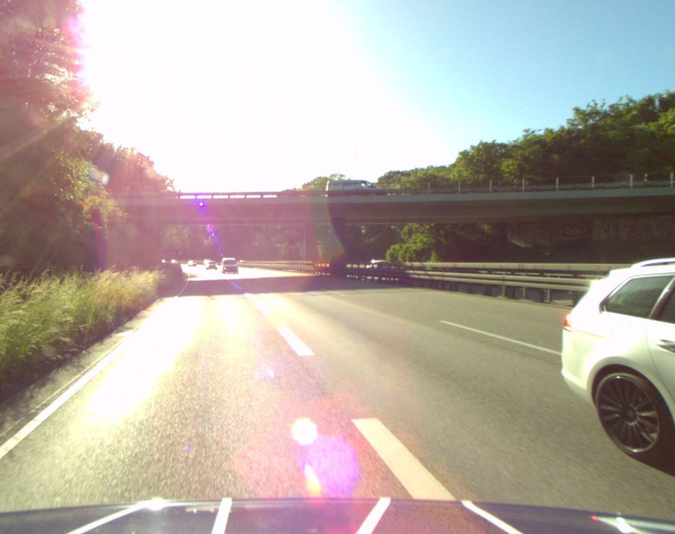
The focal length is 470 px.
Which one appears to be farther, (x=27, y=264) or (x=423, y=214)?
(x=423, y=214)

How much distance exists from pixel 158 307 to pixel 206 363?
33.3 feet

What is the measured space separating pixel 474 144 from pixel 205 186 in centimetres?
3451

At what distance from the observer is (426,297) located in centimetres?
1858

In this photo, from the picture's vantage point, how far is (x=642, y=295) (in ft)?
14.9

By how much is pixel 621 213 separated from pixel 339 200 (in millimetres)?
22667

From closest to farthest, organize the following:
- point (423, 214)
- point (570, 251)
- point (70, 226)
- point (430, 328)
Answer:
point (430, 328) → point (70, 226) → point (423, 214) → point (570, 251)

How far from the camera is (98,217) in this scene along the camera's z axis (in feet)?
70.5

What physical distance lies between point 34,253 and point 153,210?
77.7ft

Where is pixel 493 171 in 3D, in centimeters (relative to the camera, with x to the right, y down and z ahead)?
(1571, -1037, 5630)

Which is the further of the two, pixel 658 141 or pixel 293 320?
pixel 658 141

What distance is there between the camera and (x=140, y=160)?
65.3 metres

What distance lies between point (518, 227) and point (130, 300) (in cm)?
4785

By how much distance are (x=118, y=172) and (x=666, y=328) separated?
207 ft

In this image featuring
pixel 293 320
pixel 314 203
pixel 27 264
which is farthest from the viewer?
pixel 314 203

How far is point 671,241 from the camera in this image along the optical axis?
38368mm

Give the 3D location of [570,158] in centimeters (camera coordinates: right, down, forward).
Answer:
(2356, -1167, 5752)

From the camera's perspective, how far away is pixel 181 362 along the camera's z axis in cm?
739

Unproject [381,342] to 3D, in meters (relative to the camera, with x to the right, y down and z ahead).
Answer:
(0.68, 1.44, 9.38)

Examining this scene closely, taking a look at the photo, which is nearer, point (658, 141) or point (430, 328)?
point (430, 328)

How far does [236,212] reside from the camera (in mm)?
39864

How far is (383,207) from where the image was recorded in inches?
1540

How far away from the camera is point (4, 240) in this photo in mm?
11184
